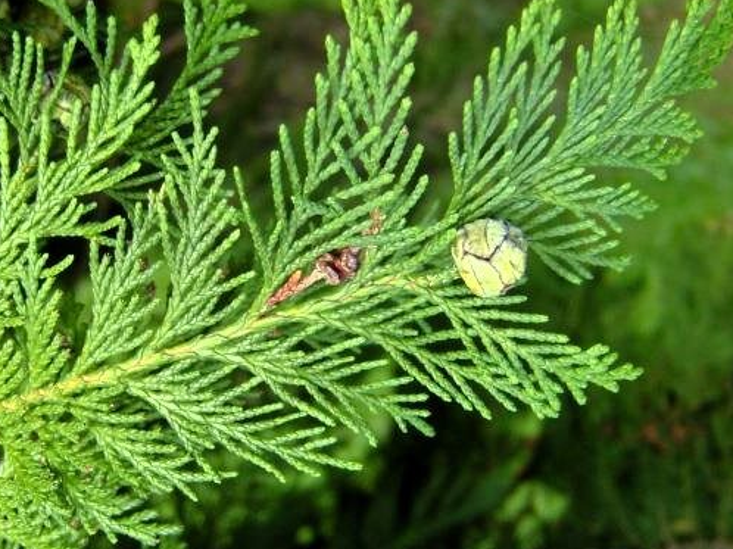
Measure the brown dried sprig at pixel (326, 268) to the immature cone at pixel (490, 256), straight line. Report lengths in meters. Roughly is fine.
0.02
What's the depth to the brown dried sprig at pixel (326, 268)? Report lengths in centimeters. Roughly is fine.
21
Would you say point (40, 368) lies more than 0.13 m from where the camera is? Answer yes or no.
yes
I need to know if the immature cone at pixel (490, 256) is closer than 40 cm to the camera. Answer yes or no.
yes
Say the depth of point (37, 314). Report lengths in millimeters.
206
